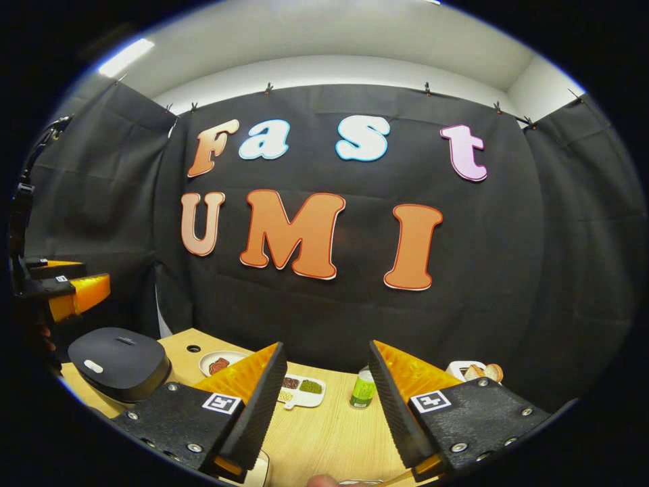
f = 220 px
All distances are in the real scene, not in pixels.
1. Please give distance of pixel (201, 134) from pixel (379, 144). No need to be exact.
90 cm
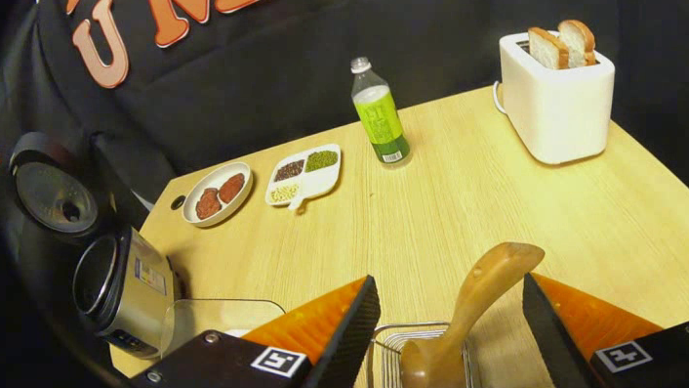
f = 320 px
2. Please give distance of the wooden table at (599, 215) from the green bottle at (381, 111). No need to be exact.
36 cm
